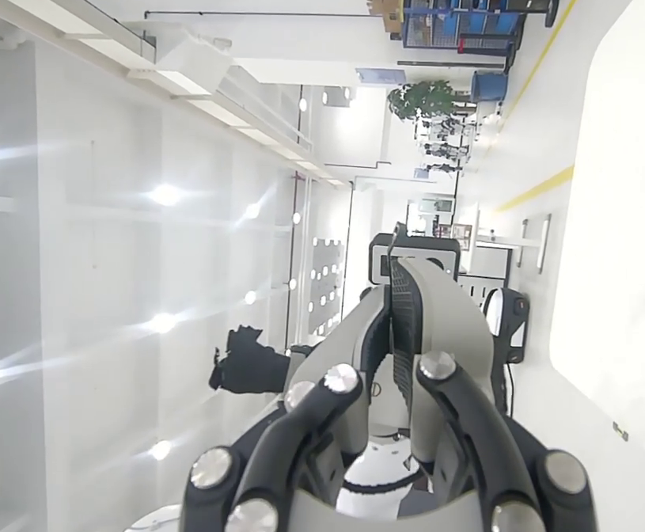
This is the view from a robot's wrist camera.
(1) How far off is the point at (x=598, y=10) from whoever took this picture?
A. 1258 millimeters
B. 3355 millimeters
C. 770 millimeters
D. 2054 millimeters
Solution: D
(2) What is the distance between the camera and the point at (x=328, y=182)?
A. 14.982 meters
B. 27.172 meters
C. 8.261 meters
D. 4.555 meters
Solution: C
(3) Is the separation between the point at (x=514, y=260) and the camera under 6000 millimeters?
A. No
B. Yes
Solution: B
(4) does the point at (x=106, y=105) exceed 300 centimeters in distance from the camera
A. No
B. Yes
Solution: B
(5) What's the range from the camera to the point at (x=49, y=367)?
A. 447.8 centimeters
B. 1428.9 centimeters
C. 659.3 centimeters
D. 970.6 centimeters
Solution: A
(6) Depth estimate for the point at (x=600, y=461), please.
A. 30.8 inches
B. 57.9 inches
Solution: B
